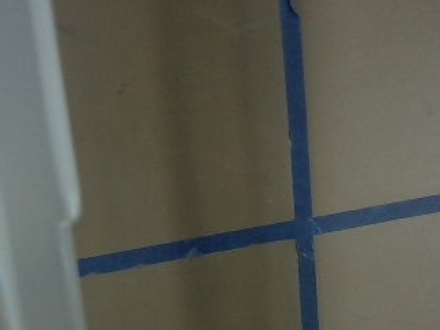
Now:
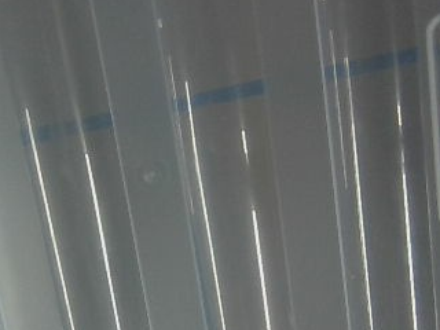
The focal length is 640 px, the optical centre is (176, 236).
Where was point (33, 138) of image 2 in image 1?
out of view
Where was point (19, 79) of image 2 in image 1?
out of view
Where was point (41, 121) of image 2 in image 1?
out of view
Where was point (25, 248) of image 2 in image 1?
out of view
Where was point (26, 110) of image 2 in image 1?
out of view
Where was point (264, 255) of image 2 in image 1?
out of view
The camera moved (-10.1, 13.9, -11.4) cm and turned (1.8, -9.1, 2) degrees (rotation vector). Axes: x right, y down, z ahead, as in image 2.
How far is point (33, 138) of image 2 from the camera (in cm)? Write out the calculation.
In image 1: out of view, so can't triangulate
Estimated depth ≈ 43.3 cm
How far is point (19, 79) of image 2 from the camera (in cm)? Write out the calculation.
In image 1: out of view, so can't triangulate
Estimated depth ≈ 42.3 cm
